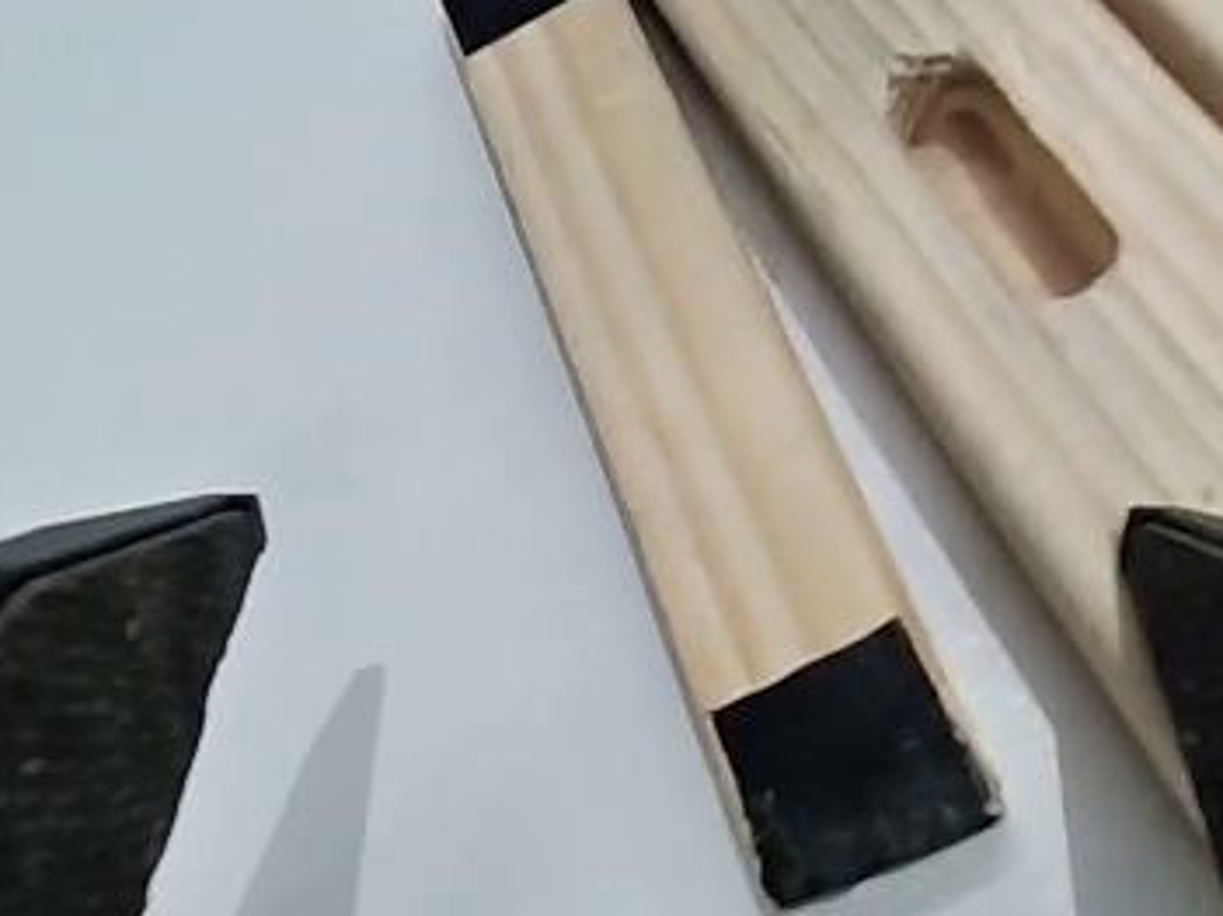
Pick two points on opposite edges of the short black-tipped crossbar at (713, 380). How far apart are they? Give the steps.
Physical span ≈ 2.6 cm
Endpoints: (590, 431), (793, 348)
Span in pixels = √((793 − 590)² + (431 − 348)²) = 219 px
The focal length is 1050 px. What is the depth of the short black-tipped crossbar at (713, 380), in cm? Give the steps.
Distance = focal length × physical span / span in pixels = 1050 × 2.6 / 219 = 12.5 cm
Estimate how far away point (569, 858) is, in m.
0.121
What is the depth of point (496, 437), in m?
0.142
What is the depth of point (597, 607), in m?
0.131
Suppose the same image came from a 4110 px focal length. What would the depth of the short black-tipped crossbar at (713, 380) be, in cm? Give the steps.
Distance = focal length × physical span / span in pixels = 4110 × 2.6 / 219 = 48.8 cm
